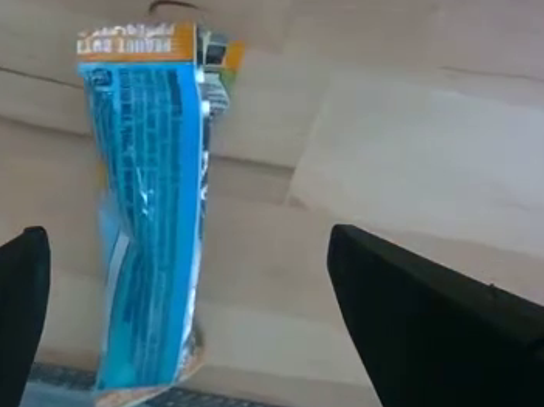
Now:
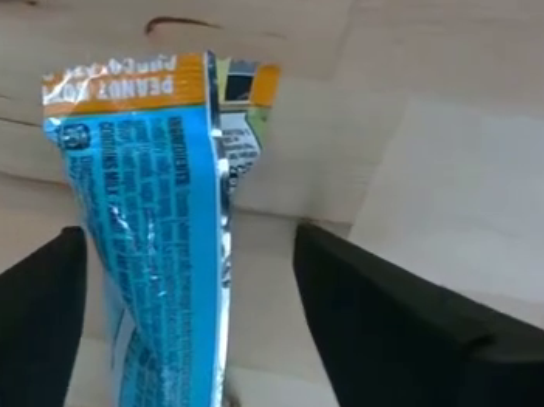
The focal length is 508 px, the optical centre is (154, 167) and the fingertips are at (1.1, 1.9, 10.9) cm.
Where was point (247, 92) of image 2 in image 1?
[221, 58]
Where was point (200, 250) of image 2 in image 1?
[187, 166]
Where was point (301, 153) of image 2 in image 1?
[259, 110]
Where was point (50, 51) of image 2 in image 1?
[75, 22]
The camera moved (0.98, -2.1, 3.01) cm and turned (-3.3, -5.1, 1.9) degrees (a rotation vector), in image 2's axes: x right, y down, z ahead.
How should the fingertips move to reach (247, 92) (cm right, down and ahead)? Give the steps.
In image 1: (221, 58)
Lens distortion: small
With the camera's turn undone = (221, 58) rotated by (3.3, 5.1, -1.9) degrees = (265, 22)
Parallax in y = 22 − 92 = -70 px
Pixels from centre = 22 − 167 = -145 px
Depth = (focal length × move down − pixels from centre × move ahead) / parallax = (508 × (-2.1) − (-145) × 3.01) / (-70) = (-1066.8 − (-436.45)) / (-70) = -630.35 / (-70) = 9.0 cm
Right of the camera = (x − centre x) × depth / focal length = (247 − 154) × 9.0 / 508 = 1.6 cm
Down from the camera = (y − centre y) × depth / focal length = (92 − 167) × 9.0 / 508 = -1.3 cm
From the fingertips = (right, down, depth) − fingertips = (1.6, -1.3, 9.0) − (1.1, 1.9, 10.9) = (0.5, -3.2, -1.9) cm
If I closed now, would that point be between the fingertips? no
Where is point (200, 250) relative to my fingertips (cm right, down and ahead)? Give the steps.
In image 1: (187, 166)
Lens distortion: small
With the camera's turn undone = (187, 166) rotated by (3.3, 5.1, -1.9) degrees = (232, 135)
Parallax in y = 135 − 250 = -115 px
Pixels from centre = 135 − 167 = -32 px
Depth = (focal length × move down − pixels from centre × move ahead) / parallax = (508 × (-2.1) − (-32) × 3.01) / (-115) = (-1066.8 − (-96.32)) / (-115) = -970.48 / (-115) = 8.4 cm
Right of the camera = (x − centre x) × depth / focal length = (200 − 154) × 8.4 / 508 = 0.8 cm
Down from the camera = (y − centre y) × depth / focal length = (250 − 167) × 8.4 / 508 = 1.4 cm
From the fingertips = (right, down, depth) − fingertips = (0.8, 1.4, 8.4) − (1.1, 1.9, 10.9) = (-0.3, -0.5, -2.5) cm
If I closed now, would that point be between the fingertips? maybe
